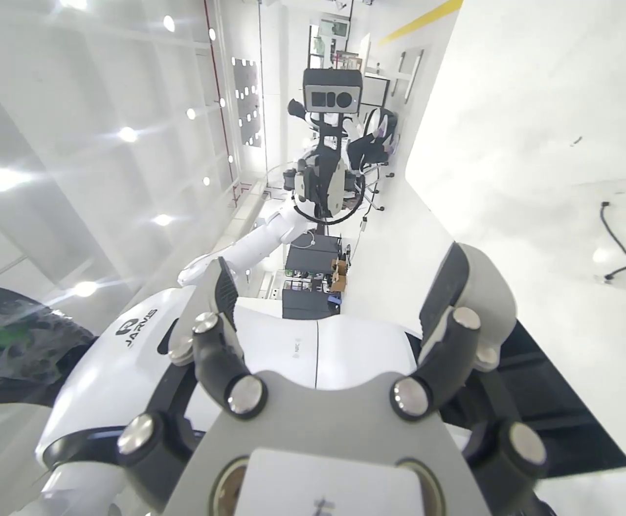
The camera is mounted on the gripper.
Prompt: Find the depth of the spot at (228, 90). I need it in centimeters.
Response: Approximately 631.0 cm.

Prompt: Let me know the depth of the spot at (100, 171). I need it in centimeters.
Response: About 366.8 cm.

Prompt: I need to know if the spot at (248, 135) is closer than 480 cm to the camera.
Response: No

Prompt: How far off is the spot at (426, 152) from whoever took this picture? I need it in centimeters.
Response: 60.0 cm, roughly.

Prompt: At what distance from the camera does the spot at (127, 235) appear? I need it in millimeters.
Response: I'd estimate 4137 mm.

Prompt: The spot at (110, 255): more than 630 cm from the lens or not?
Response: No

